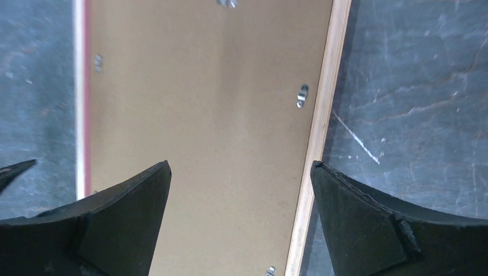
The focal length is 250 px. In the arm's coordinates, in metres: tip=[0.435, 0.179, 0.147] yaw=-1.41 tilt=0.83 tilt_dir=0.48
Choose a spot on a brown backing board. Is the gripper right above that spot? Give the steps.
Brown backing board: pixel (209, 65)
Spot straight below the gripper: (281, 141)
Error right in the image ≈ -0.086 m
Error up in the image ≈ 0.086 m
Image right, in the arm's axes = (cos(yaw), sin(yaw)) = (cos(-1.41), sin(-1.41)) = (0.160, -0.987)
Image up, in the arm's axes = (-sin(yaw), cos(yaw)) = (0.987, 0.160)
Move = error right × image right + error up × image up = -0.086 × (0.160, -0.987) + 0.086 × (0.987, 0.160) = (0.071, 0.099) m
New position = tip + move = (0.435, 0.179) + (0.071, 0.099) = (0.506, 0.278) m
Length of the move = √(0.071² + 0.099²) = 0.122 m
Lined up (within 0.02 m)? 0.122 ≥ 0.02, so no
